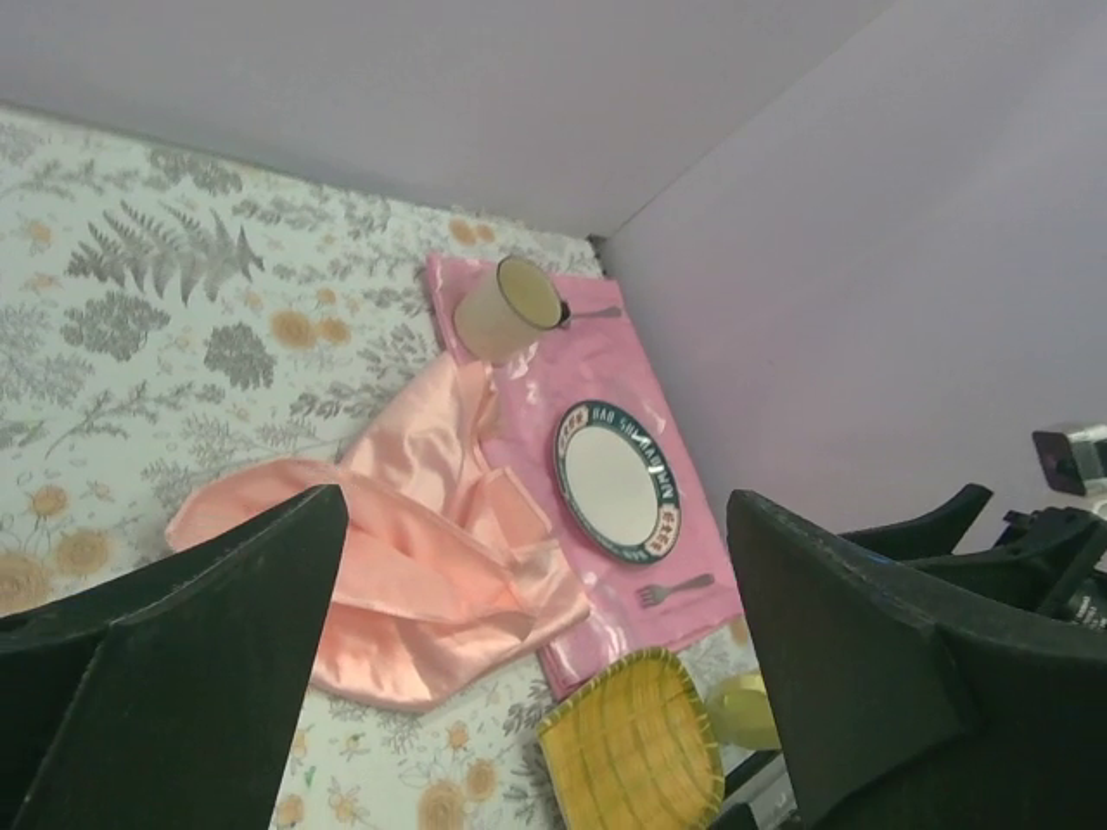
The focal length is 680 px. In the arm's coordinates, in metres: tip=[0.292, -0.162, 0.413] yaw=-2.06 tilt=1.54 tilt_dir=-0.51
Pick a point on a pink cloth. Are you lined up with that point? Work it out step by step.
Pink cloth: at (455, 583)
Going straight down, the gripper lands at: (102, 765)
Offset right in the picture: about 0.196 m
Offset up in the picture: about 0.154 m
Picture right, in the arm's axes = (cos(yaw), sin(yaw)) = (cos(-2.06), sin(-2.06)) = (-0.470, -0.883)
Picture up, in the arm's axes = (-sin(yaw), cos(yaw)) = (0.883, -0.470)
Move = offset right * picture right + offset up * picture up = 0.196 * (-0.470, -0.883) + 0.154 * (0.883, -0.470) = (0.044, -0.245) m
Target = tip + move = (0.292, -0.162) + (0.044, -0.245) = (0.336, -0.407) m
Length of the move = sqrt(0.044^2 + (-0.245)^2) = 0.249 m
Lined up (within 0.02 m)? 0.249 >= 0.02, so no
